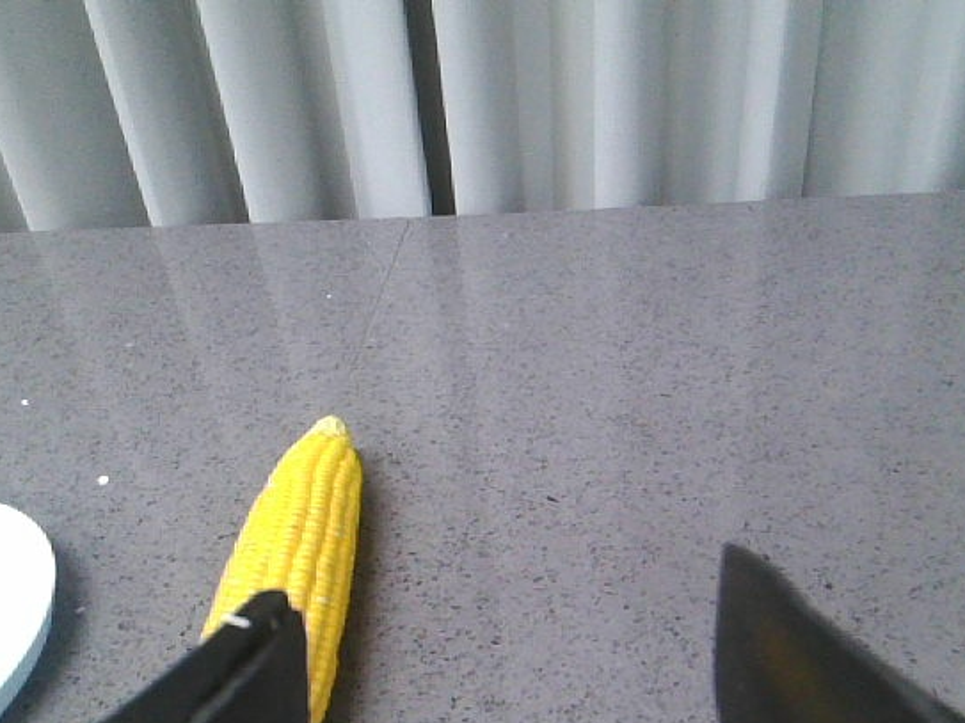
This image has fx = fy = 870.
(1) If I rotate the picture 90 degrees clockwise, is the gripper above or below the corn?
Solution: Below
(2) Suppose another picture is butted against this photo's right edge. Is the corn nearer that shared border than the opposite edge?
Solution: No
